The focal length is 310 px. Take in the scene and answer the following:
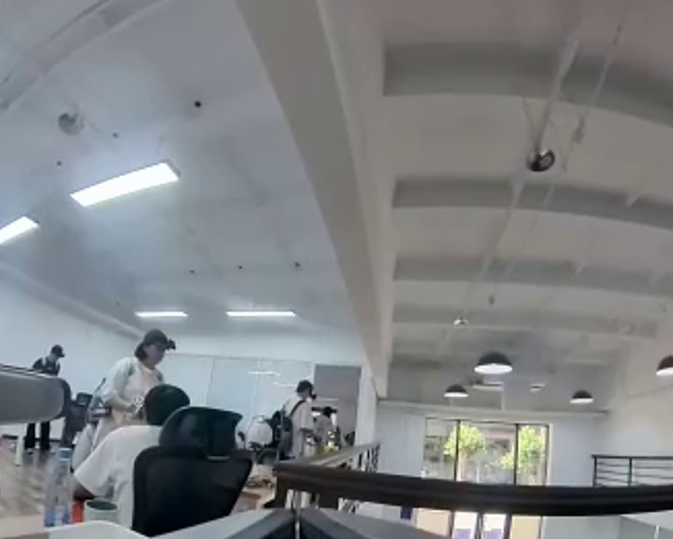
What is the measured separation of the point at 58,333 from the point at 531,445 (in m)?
9.347

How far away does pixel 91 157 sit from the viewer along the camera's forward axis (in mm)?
2981

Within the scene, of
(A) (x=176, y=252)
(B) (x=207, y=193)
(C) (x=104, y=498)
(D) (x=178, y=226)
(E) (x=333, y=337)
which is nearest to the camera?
(C) (x=104, y=498)

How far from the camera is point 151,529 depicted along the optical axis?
2.154ft

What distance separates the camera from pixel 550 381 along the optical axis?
554.8 centimetres

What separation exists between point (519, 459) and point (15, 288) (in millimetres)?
9864

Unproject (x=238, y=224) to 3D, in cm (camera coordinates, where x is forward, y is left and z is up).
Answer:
(414.5, 128.7, 64.0)

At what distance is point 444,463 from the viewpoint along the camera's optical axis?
16.215 feet

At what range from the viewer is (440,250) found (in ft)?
14.490

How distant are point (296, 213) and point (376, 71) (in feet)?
6.696

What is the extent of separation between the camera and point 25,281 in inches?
166.65

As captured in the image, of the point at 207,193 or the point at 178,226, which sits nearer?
the point at 207,193

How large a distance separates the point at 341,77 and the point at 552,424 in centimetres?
682.1

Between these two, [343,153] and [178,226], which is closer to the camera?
[343,153]

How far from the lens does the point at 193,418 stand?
0.872 meters

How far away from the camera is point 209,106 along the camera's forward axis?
265.2 centimetres

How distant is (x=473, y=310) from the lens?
535.9 centimetres

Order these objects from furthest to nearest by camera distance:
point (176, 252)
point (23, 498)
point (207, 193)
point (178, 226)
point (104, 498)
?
point (176, 252) → point (178, 226) → point (207, 193) → point (23, 498) → point (104, 498)

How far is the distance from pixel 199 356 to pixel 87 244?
2899mm

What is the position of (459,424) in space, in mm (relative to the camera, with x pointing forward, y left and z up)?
(5288, -2418, -2805)

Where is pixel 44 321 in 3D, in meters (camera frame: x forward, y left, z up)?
(4.324, 5.342, -0.613)

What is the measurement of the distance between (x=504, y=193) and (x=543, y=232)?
88.4 cm

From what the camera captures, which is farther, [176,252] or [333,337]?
[333,337]
